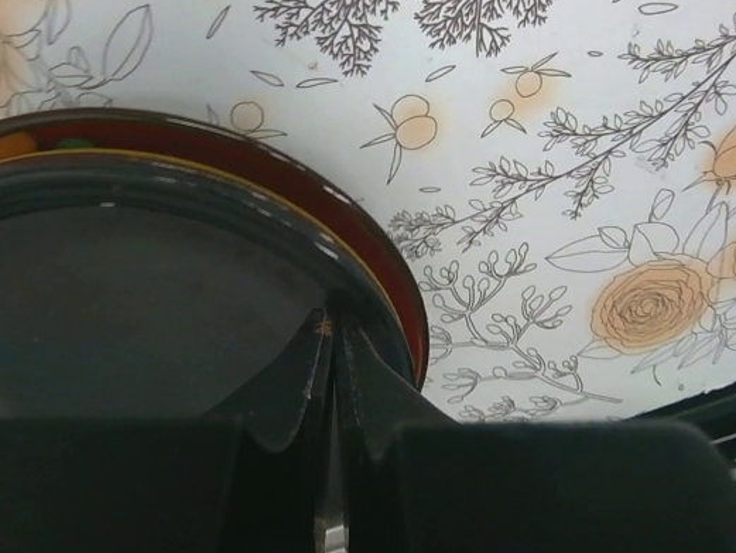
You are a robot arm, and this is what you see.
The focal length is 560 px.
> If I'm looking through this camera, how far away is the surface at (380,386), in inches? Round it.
4
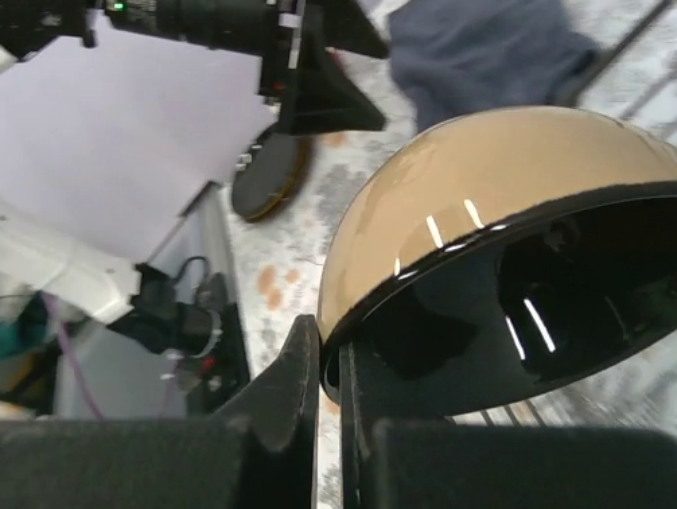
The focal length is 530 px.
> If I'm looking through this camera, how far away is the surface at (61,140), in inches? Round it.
31
